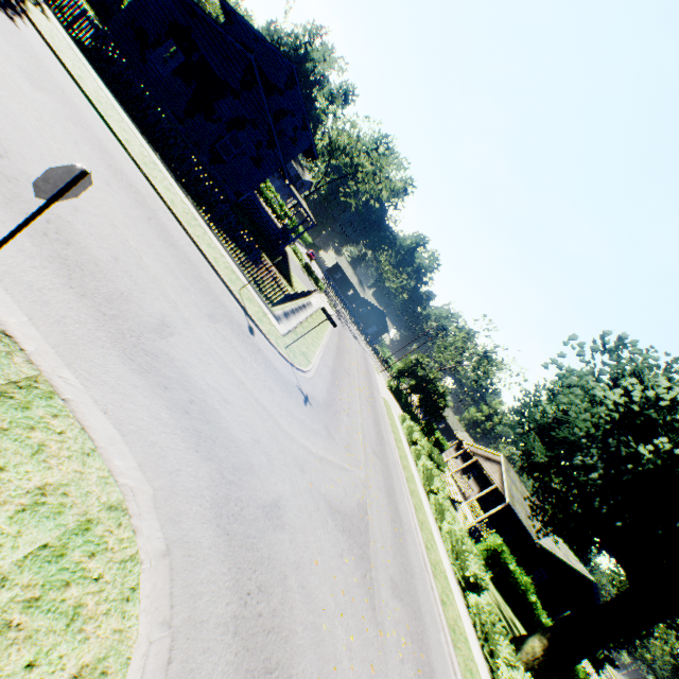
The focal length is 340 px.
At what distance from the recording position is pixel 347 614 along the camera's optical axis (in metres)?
7.02

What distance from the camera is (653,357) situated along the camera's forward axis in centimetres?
1716

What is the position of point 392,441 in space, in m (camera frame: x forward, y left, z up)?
(24.47, -3.79, -7.38)

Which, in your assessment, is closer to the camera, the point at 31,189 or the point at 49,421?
the point at 49,421

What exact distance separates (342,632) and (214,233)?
15.2m

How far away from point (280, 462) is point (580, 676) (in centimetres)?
3587

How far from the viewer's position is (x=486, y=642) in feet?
44.7

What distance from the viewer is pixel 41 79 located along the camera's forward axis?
383 inches

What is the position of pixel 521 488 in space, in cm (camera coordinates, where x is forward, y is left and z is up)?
(3303, -1770, -1450)

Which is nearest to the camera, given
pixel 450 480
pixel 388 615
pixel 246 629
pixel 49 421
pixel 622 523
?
pixel 49 421

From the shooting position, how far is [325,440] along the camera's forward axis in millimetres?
12164

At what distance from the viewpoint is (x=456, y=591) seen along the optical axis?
1509cm

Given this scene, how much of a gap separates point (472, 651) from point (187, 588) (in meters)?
13.0

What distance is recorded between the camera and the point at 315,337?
72.6ft

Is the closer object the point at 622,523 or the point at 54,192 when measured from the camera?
the point at 54,192

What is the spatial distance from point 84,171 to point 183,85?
70.2 ft

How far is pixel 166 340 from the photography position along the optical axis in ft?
24.0

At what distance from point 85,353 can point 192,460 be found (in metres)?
2.39

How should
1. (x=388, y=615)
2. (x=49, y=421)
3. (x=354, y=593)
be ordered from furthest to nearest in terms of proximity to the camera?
(x=388, y=615) > (x=354, y=593) > (x=49, y=421)

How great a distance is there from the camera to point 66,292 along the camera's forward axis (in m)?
5.62

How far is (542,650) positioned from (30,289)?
78.5 feet

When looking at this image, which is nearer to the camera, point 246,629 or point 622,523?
point 246,629

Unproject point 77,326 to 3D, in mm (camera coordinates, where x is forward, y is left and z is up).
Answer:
(5410, 4168, 211)
